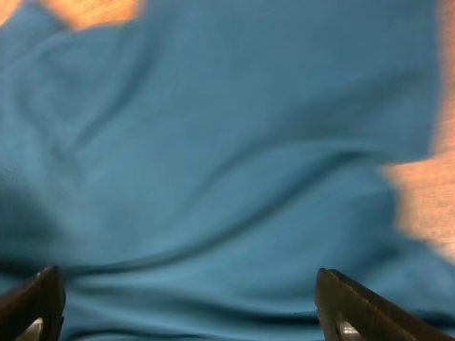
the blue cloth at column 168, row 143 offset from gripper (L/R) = left: 29 millimeters
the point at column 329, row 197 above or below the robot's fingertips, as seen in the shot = above
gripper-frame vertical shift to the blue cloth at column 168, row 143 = down: 32 millimeters
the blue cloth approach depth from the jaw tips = 215 millimeters
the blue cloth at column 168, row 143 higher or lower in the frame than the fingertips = higher
